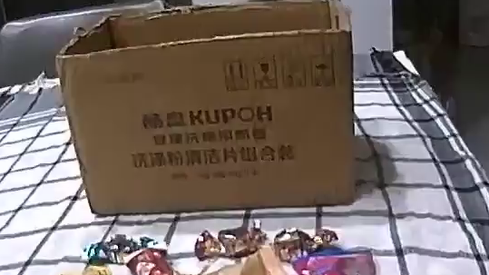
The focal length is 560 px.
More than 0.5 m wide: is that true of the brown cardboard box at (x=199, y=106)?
No.
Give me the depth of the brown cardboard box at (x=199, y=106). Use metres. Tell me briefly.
The brown cardboard box at (x=199, y=106) is at a depth of 0.428 m.
